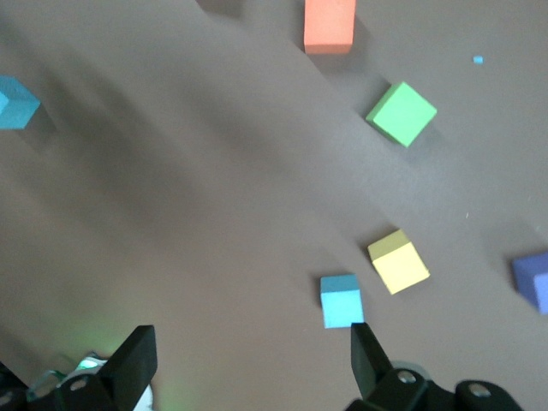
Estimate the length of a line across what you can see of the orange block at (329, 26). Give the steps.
True size ≈ 6.1 cm
Opposite edges: (305, 26), (353, 26)
Apparent size = 353 − 305 = 48 px
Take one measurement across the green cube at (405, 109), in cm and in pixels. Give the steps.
True size ≈ 6.4 cm
Opposite edges: (385, 134), (418, 94)
Apparent size = √((418 − 385)² + (134 − 94)²) = 52 px
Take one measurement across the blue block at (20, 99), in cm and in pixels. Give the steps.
True size ≈ 7.6 cm
Opposite edges: (20, 82), (20, 128)
Apparent size = 128 − 82 = 46 px
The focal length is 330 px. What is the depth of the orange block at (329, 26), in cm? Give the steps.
Depth = focal length × true size ÷ apparent size = 330 × 6.1 ÷ 48 = 41.9 cm
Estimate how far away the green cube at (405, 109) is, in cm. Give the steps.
Depth = focal length × true size ÷ apparent size = 330 × 6.4 ÷ 52 = 40.6 cm
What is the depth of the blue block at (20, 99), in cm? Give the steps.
Depth = focal length × true size ÷ apparent size = 330 × 7.6 ÷ 46 = 54.5 cm
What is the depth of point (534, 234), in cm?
49.7
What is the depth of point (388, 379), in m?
0.103
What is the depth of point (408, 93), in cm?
42.4
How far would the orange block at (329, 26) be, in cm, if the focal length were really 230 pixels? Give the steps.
Depth = focal length × true size ÷ apparent size = 230 × 6.1 ÷ 48 = 29.2 cm
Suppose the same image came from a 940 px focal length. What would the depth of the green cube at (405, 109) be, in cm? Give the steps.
Depth = focal length × true size ÷ apparent size = 940 × 6.4 ÷ 52 = 115.7 cm
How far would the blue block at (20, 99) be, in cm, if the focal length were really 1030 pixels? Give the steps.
Depth = focal length × true size ÷ apparent size = 1030 × 7.6 ÷ 46 = 170.2 cm
